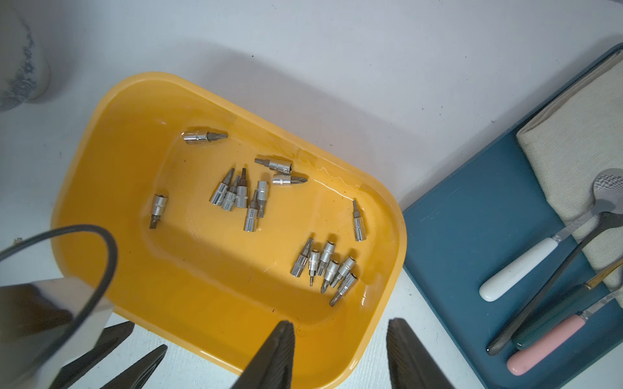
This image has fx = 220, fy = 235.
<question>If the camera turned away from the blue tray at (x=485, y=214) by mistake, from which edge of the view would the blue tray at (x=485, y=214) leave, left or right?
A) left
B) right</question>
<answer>B)</answer>
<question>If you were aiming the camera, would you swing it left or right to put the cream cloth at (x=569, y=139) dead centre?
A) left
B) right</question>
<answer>B)</answer>
